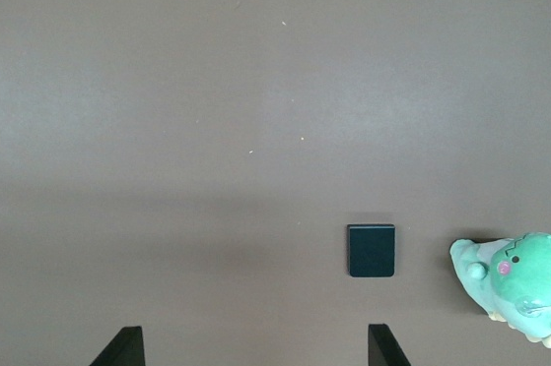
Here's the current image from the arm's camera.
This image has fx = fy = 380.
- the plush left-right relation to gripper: Right
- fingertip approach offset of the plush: 26 cm
